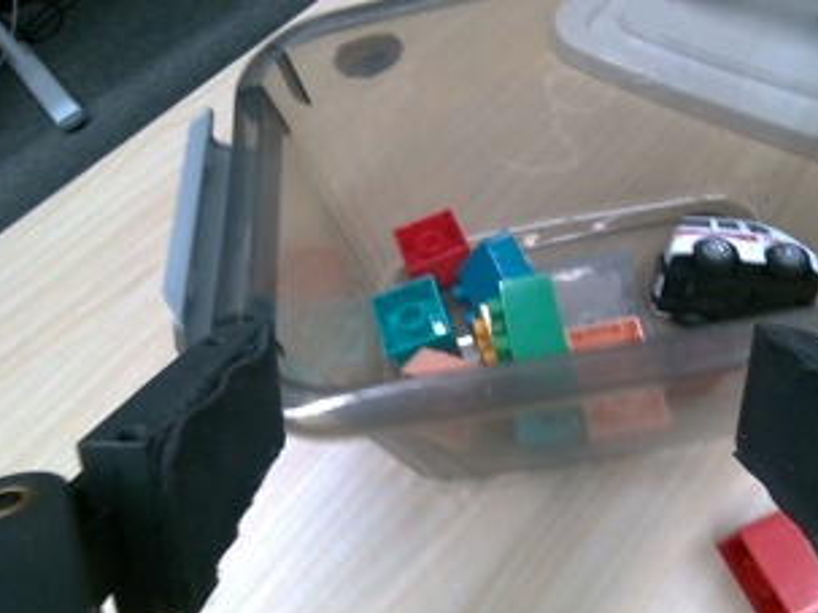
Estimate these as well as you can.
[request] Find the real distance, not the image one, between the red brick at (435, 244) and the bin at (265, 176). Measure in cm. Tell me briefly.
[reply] Approximately 11.5 cm.
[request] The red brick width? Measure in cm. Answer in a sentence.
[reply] I'd estimate 3.2 cm.
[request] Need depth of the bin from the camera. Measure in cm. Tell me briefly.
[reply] Looks like 19.0 cm.
